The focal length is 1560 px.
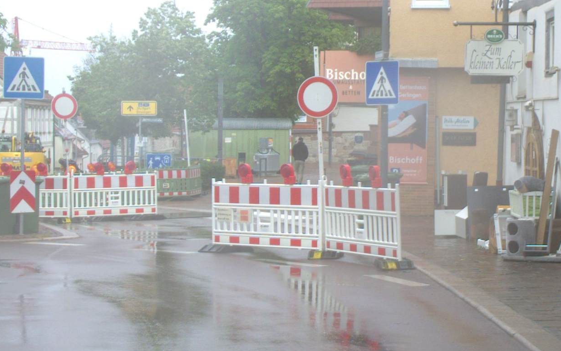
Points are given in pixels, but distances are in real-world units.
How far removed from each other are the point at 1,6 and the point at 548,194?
15.3m

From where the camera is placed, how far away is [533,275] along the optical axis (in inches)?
811

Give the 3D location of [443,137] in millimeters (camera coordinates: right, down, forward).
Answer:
(3616, -835, 34616)

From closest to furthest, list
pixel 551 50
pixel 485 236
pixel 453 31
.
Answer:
1. pixel 551 50
2. pixel 485 236
3. pixel 453 31

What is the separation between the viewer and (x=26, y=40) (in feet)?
105

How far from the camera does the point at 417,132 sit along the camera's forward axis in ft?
114

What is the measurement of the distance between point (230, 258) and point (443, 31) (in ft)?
43.1

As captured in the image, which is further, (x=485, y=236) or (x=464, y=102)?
(x=464, y=102)

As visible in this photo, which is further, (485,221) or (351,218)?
(485,221)

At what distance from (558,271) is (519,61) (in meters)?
5.45

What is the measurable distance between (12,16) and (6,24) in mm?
358

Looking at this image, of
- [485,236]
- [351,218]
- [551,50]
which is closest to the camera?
[351,218]

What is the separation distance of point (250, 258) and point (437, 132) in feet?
42.3

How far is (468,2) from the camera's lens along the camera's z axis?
34.2m

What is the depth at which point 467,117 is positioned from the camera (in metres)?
34.6

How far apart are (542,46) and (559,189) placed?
16.1ft

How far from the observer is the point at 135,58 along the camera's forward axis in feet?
203

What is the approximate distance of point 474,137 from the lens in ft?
114

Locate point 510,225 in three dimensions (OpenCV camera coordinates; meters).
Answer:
(3.25, 0.71, 22.11)

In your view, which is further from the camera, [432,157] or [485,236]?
[432,157]

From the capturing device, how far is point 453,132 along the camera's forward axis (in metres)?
34.7

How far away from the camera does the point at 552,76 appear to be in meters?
23.2

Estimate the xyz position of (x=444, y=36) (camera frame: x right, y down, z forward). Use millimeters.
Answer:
(3592, -3032, 34286)
